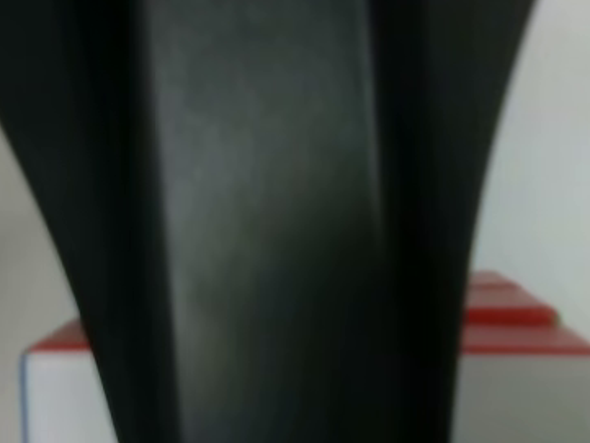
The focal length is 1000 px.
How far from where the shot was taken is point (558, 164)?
1.793 feet

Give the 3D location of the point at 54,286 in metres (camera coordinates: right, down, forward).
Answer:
(-0.109, 0.030, 0.467)

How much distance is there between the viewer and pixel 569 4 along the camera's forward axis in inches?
24.81

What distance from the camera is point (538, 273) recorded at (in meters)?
0.499

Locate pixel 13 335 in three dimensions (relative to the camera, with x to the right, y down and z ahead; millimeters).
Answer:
(-123, 51, 450)

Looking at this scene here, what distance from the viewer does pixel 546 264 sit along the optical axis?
1.651 ft

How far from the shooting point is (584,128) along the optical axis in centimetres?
56.6

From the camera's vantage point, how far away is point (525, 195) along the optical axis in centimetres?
53.1

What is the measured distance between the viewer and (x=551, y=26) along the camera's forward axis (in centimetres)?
61.5

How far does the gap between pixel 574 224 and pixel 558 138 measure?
0.061 meters

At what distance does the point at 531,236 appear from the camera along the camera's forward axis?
51.4cm

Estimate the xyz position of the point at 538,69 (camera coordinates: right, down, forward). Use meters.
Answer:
(0.143, -0.089, 0.591)

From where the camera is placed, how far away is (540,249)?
0.509 m

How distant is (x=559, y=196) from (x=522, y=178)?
2.2 centimetres
